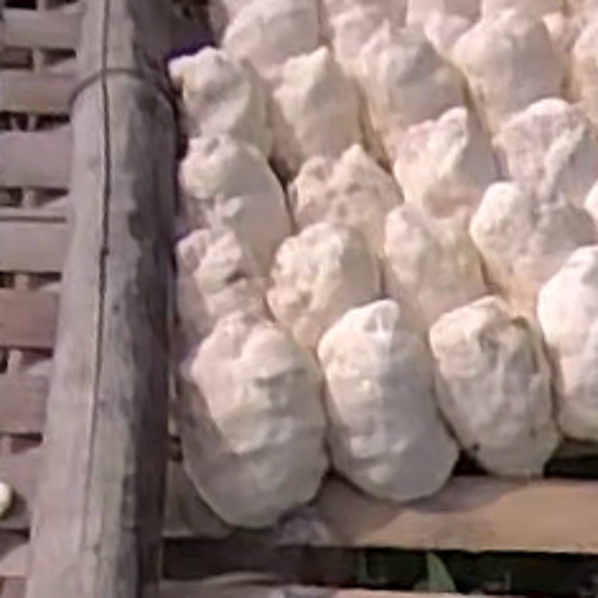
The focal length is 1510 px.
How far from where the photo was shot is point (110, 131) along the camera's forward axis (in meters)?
0.81

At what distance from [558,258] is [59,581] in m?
0.32

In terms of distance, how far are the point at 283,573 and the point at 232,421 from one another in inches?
3.56

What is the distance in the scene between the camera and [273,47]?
909mm

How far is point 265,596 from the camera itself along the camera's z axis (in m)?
0.74

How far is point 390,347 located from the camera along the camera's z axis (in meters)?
0.76

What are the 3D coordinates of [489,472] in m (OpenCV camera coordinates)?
(0.101, 0.092, 0.800)

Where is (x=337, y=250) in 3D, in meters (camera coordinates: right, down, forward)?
(0.020, -0.025, 0.791)

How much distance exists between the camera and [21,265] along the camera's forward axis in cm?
89.5

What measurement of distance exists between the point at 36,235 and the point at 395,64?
23.2cm

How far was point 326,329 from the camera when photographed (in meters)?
0.79

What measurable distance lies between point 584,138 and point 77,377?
0.34m

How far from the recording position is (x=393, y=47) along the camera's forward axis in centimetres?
90.1

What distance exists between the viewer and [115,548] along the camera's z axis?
2.157ft

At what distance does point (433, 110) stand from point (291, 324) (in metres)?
0.18

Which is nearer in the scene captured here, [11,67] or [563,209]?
[563,209]

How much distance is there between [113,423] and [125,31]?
26.3cm

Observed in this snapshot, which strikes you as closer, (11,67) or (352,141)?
(352,141)

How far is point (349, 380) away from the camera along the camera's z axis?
763mm

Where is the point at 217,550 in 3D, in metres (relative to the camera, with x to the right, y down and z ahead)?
(-0.042, 0.130, 0.776)
